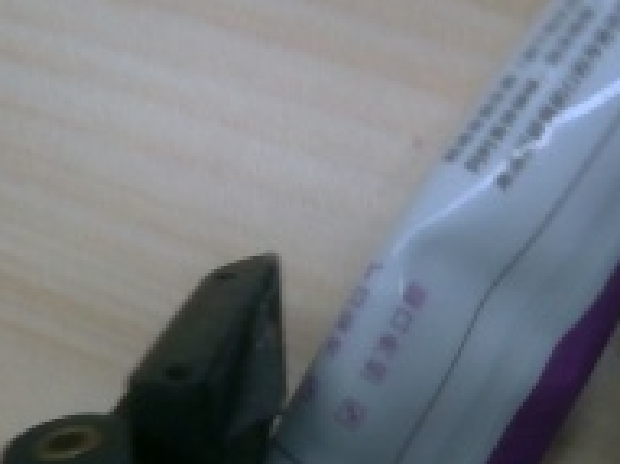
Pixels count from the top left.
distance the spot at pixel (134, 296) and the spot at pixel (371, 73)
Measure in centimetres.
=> Approximately 5.8 cm.
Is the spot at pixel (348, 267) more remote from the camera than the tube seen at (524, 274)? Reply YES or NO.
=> YES.
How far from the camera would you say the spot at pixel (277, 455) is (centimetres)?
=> About 8.7 cm.
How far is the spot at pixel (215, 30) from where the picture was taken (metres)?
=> Looks like 0.135 m.
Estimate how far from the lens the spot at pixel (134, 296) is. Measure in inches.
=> Looks like 5.1 in.
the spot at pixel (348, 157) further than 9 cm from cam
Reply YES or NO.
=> YES.
